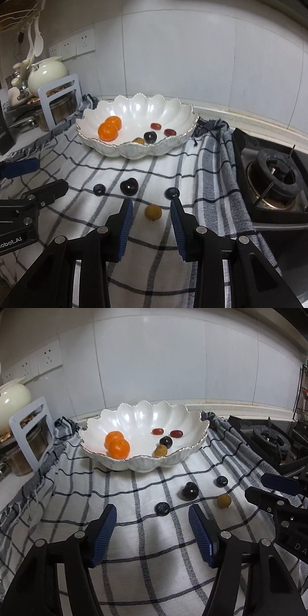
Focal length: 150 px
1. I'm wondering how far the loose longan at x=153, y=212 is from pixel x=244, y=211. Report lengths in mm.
121
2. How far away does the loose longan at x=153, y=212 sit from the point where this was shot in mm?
183
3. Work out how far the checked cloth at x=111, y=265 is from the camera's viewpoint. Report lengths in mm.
134
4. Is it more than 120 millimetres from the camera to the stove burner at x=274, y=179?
yep
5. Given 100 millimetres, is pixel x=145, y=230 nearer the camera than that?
nope
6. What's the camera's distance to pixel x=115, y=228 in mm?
77
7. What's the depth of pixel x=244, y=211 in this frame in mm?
147
